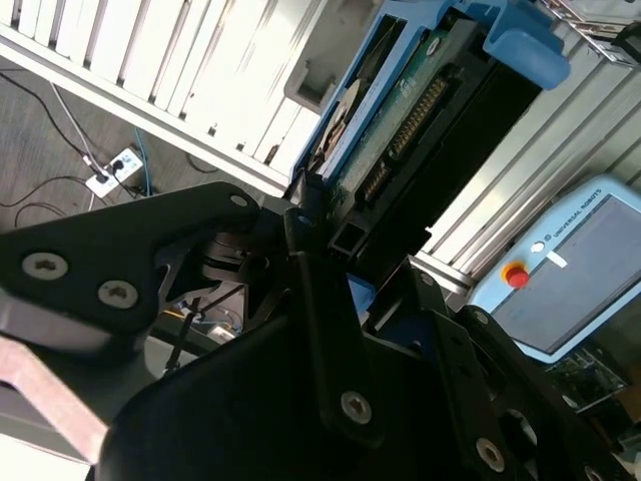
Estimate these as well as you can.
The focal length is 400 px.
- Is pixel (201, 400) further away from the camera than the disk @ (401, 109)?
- no
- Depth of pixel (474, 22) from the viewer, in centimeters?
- 9.6 centimeters
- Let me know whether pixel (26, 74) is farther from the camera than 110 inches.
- no
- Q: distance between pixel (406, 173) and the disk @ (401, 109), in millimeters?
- 20 millimeters
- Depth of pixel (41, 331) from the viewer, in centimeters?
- 6.2 centimeters
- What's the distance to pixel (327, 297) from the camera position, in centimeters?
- 8.6 centimeters
